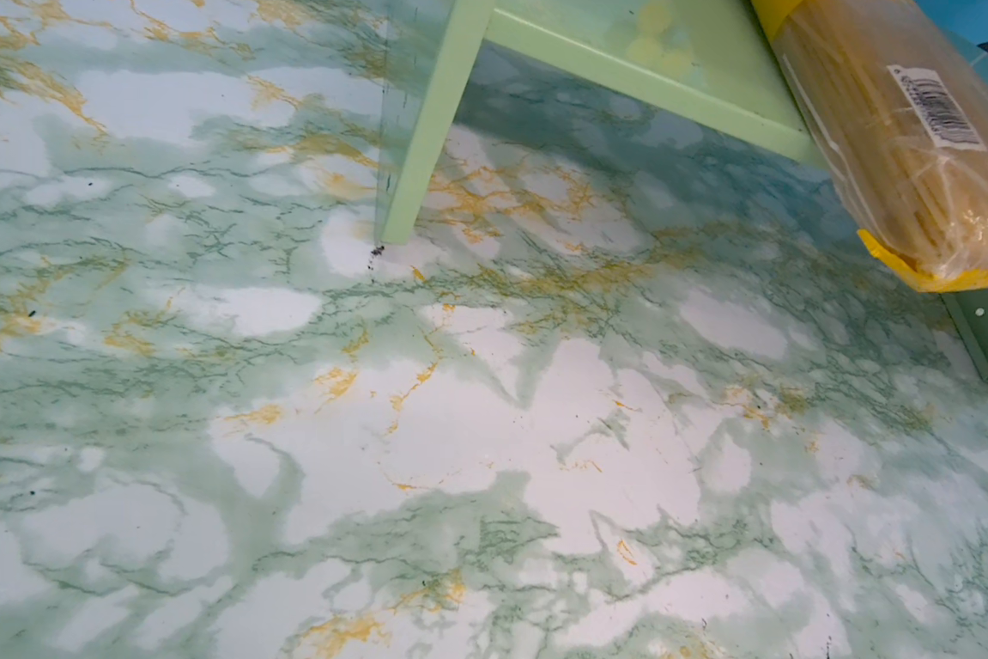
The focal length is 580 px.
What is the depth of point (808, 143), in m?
0.239
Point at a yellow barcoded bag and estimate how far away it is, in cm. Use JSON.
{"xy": [948, 197], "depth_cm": 19.4}
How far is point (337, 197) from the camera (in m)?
0.288
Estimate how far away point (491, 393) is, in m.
0.272
